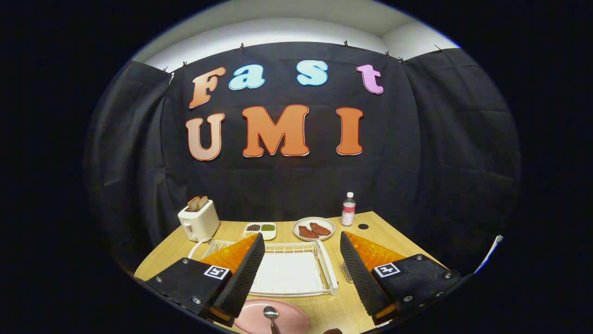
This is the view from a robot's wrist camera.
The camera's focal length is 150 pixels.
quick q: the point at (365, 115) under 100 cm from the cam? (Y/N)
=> Y
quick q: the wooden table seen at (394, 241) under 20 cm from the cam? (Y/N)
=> N
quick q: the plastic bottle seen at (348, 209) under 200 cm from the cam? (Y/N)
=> Y
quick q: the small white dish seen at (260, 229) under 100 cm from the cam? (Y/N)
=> Y
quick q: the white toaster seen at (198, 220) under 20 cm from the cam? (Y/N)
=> N
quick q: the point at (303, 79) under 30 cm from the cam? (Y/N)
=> N
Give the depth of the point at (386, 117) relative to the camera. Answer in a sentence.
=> It's roughly 76.2 cm from the lens.
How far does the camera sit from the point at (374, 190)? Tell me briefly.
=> Close to 83.3 cm.
